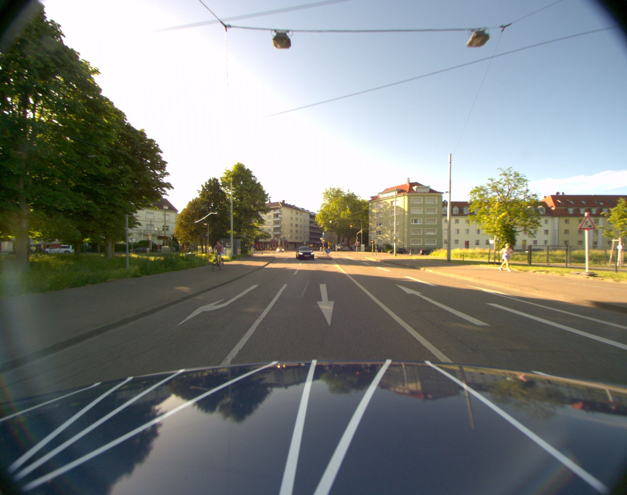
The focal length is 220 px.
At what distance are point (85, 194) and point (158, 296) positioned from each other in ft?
57.4

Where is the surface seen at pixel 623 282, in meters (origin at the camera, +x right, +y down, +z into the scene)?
(14.40, 1.50, 10.27)

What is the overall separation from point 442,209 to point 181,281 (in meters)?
67.2

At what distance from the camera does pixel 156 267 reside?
1207 centimetres

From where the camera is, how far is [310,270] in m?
15.6

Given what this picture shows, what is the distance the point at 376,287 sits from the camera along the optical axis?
10.0 metres

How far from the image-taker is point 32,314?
534 cm

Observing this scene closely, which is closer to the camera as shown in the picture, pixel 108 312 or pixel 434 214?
pixel 108 312

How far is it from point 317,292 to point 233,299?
325 centimetres

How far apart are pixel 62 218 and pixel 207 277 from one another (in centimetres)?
1030

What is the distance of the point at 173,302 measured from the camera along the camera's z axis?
6.65m

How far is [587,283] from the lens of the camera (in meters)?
10.0

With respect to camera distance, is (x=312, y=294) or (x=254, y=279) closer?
(x=312, y=294)

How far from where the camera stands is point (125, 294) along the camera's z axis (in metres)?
7.54

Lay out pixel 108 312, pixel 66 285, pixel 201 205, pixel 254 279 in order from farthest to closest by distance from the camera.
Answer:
pixel 201 205
pixel 254 279
pixel 66 285
pixel 108 312

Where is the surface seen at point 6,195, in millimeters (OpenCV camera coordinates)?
(-14957, -2637, 10678)

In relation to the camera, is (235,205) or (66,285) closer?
(66,285)

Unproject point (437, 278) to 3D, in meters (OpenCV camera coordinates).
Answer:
(7.60, 1.79, 13.67)

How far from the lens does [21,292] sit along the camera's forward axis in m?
6.59

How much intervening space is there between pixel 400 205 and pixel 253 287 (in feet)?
204

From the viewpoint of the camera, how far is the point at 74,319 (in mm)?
5018

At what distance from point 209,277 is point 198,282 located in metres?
1.61

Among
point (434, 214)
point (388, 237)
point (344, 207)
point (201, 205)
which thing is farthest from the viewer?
point (344, 207)
